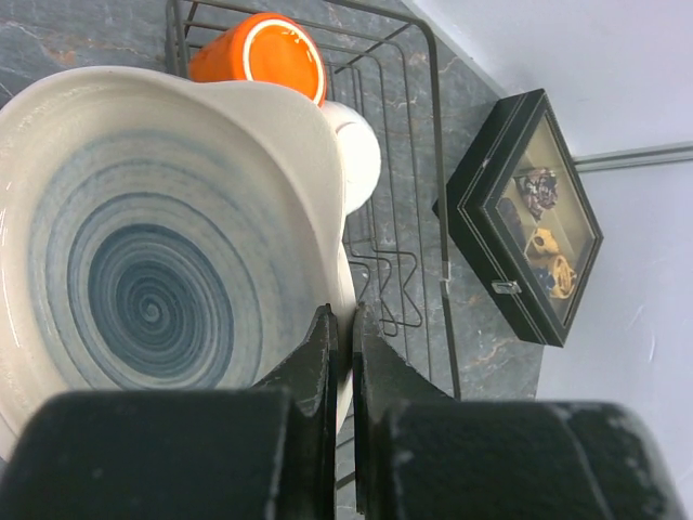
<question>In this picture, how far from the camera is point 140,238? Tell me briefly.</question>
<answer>The z-distance from the camera to point 140,238 is 0.175 metres.</answer>
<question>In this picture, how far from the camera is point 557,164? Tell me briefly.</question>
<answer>The z-distance from the camera to point 557,164 is 0.668 metres.</answer>
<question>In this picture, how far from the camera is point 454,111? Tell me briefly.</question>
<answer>The z-distance from the camera to point 454,111 is 0.614 metres.</answer>
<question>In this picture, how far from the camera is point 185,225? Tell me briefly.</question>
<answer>The z-distance from the camera to point 185,225 is 0.169 metres.</answer>
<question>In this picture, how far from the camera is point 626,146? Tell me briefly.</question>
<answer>The z-distance from the camera to point 626,146 is 0.818 metres.</answer>
